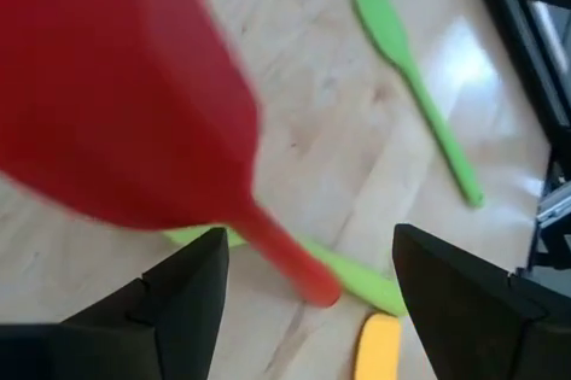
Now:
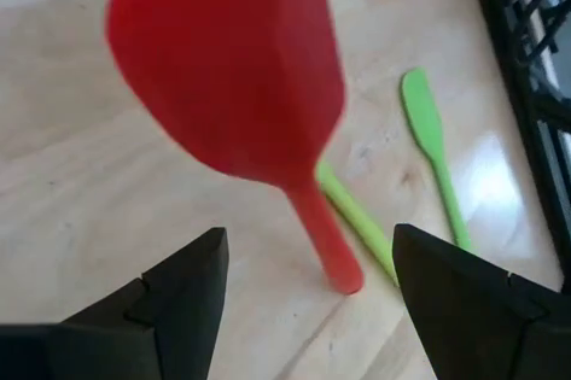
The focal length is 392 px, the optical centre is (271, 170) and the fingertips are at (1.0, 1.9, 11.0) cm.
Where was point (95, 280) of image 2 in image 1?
[84, 295]
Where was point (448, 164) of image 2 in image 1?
[419, 68]
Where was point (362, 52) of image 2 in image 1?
out of view
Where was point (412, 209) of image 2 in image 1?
[389, 126]
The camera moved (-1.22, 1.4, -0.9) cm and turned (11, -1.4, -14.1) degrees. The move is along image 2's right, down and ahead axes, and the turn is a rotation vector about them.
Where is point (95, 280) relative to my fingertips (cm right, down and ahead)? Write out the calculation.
In image 1: (84, 295)
Lens distortion: small
With the camera's turn undone = (84, 295) rotated by (-11, 1.4, 14.1) degrees = (47, 328)
Shift in x = 47 − 95 = -48 px
Pixels from centre = 47 − 271 = -224 px
Depth = (focal length × move right − pixels from centre × move ahead) / shift = (392 × (-1.22) − (-224) × (-0.9)) / (-48) = (-478.24 − 201.6) / (-48) = -679.84 / (-48) = 14.2 cm
Right of the camera = (x − centre x) × depth / focal length = (95 − 271) × 14.2 / 392 = -6.4 cm
Down from the camera = (y − centre y) × depth / focal length = (280 − 170) × 14.2 / 392 = 4.0 cm
Offset = (right, down, depth) − fingertips = (-6.4, 4.0, 14.2) − (1.0, 1.9, 11.0) = (-7.4, 2.1, 3.2) cm
Between the fingers? no
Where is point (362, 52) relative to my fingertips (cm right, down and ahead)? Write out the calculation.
In image 1: out of view, so can't triangulate
Depth by eye ≈ 25.4 cm
Right of the camera = (x − centre x) × depth / focal length = (362 − 271) × 25.4 / 392 = 5.9 cm
Down from the camera = (y − centre y) × depth / focal length = (52 − 170) × 25.4 / 392 = -7.6 cm
Offset = (right, down, depth) − fingertips = (5.9, -7.6, 25.4) − (1.0, 1.9, 11.0) = (4.9, -9.5, 14.4) cm
Between the fingers? no
